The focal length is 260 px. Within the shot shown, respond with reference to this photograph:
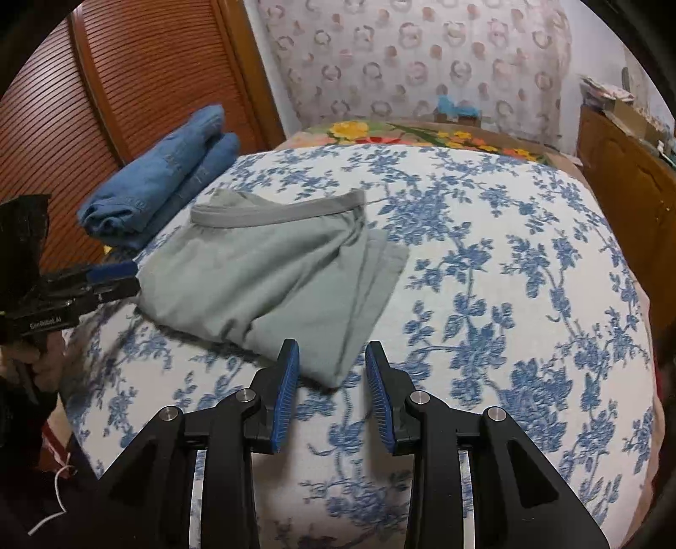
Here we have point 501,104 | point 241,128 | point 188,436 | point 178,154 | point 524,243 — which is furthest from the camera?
point 501,104

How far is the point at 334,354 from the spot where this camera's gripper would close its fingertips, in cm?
0.5

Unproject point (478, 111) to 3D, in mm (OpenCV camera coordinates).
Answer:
(1024, -1175, 1321)

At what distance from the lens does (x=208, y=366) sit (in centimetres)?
15.3

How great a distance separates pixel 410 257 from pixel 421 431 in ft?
0.430

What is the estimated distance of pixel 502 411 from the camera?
0.208ft

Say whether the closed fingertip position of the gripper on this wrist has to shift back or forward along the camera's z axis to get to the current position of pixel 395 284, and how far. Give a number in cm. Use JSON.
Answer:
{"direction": "forward", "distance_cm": 3.6}

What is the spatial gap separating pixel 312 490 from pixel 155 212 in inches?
13.91

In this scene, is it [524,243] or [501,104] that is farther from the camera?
[501,104]

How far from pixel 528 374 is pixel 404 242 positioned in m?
0.126

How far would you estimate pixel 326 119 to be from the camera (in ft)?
6.214

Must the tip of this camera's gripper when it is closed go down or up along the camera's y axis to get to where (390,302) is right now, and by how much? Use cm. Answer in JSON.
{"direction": "up", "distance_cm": 2.2}

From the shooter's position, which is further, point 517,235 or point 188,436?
point 517,235

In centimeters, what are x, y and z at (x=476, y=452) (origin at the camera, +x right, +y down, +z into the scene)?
(4.5, 5.3, 5.8)

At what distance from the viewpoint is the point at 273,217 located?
0.211 metres

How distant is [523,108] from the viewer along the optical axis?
112.8 centimetres

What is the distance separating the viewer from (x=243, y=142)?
1.107 m

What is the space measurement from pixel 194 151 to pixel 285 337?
333mm

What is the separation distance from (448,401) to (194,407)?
149 millimetres

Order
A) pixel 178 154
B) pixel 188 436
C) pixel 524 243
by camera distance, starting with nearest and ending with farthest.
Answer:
pixel 188 436 < pixel 524 243 < pixel 178 154

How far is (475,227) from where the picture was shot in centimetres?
18.2

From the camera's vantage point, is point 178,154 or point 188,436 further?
point 178,154

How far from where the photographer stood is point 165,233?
0.965 ft

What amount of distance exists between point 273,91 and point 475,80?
1.633m

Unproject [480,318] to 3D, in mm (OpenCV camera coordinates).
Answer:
(88, 23, 135)

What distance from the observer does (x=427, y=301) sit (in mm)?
151

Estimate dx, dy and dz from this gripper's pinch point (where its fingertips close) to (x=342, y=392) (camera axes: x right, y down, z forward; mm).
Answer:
(4, 23, -2)
